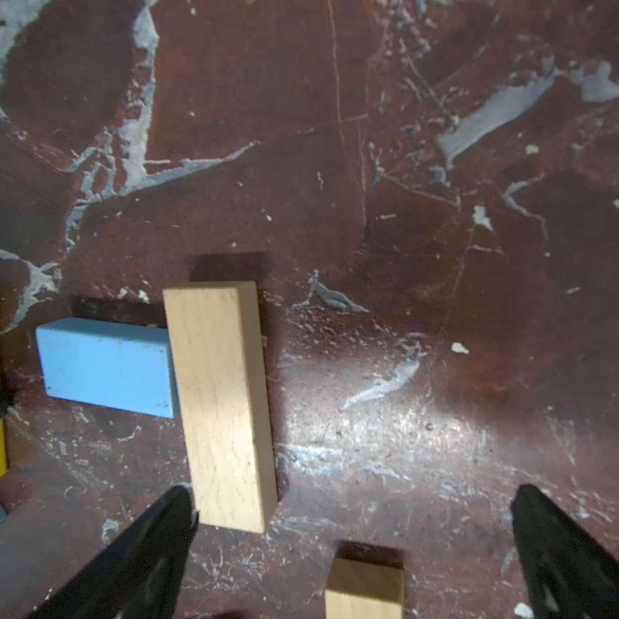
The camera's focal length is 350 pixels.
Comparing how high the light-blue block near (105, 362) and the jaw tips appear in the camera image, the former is higher.
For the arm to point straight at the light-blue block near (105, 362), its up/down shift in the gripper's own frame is 1.0 cm up.
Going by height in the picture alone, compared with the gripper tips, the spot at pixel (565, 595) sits lower.
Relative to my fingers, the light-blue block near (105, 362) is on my left.
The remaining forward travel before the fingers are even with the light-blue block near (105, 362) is 4.6 cm.
